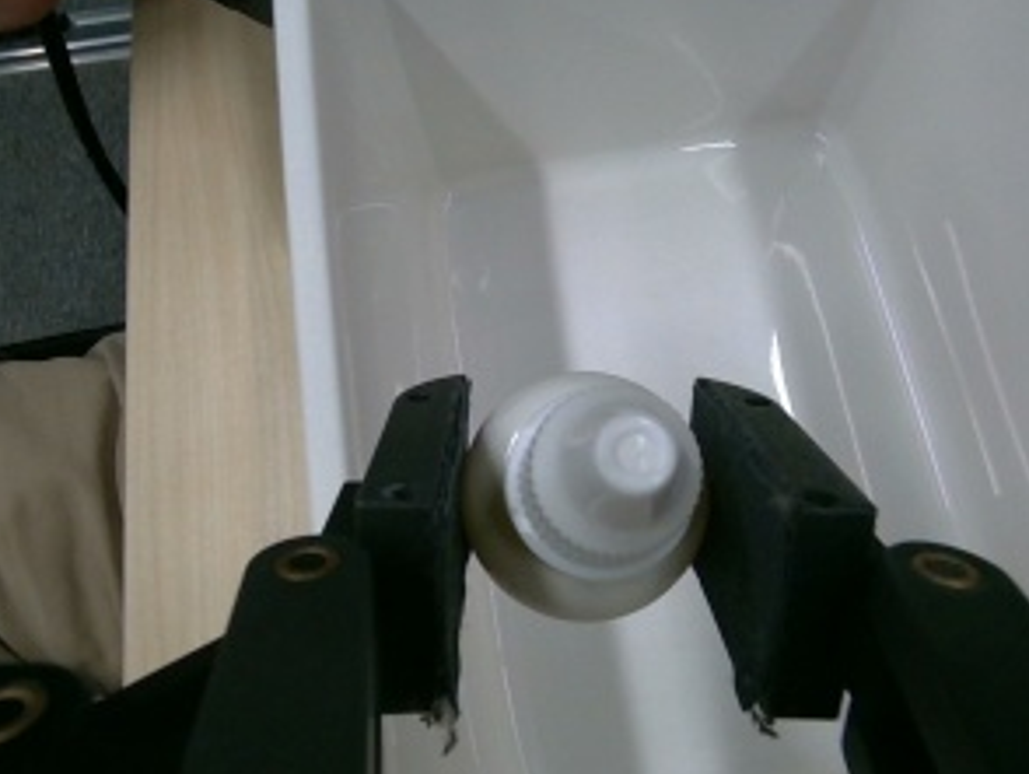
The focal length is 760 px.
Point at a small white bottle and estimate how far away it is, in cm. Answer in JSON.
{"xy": [586, 516], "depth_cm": 8.3}
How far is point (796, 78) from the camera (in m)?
0.25
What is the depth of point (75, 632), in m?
0.35
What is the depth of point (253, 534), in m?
0.26
